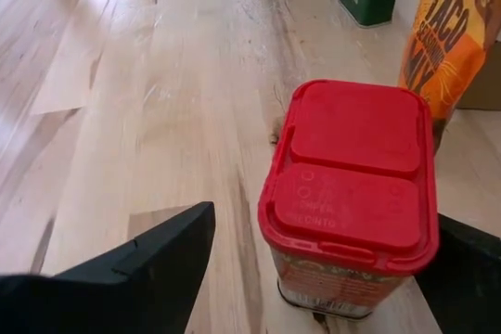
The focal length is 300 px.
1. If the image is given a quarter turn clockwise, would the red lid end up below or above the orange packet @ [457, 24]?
above
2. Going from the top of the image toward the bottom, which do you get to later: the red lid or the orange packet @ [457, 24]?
the red lid
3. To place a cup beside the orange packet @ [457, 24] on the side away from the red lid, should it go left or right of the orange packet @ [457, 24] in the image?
right
